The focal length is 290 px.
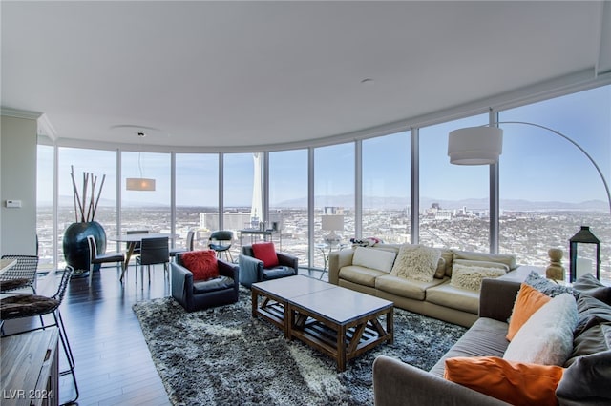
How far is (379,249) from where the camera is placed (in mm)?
4668

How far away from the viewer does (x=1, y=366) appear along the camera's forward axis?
1.38m

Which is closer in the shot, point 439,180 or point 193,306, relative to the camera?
point 193,306

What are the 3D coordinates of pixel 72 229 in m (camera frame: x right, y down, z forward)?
(-4.53, 0.51, 5.57)

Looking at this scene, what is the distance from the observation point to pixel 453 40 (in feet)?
8.04

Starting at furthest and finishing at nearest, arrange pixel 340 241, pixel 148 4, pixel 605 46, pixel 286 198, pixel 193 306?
pixel 286 198
pixel 340 241
pixel 193 306
pixel 605 46
pixel 148 4

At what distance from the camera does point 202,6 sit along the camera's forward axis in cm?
200

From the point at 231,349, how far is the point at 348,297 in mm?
1283

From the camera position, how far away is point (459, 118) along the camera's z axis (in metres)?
4.27

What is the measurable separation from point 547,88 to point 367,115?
221 centimetres

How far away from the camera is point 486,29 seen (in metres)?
2.29

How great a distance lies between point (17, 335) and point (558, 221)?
505 centimetres

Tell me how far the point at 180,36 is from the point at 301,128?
311 cm

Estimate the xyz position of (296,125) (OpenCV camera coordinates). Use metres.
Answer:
(-0.16, -1.39, 5.14)

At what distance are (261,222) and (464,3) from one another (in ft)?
18.1

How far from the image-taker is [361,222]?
18.5 feet

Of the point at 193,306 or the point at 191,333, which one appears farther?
the point at 193,306

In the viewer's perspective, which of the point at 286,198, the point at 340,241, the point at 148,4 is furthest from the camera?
the point at 286,198

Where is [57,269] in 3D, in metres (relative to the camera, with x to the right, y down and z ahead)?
(-5.03, 1.35, 5.83)

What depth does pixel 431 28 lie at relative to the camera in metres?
2.27

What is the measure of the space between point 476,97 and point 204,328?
445 cm

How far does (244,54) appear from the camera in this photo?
2676 mm

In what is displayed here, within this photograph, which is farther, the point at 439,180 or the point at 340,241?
the point at 340,241
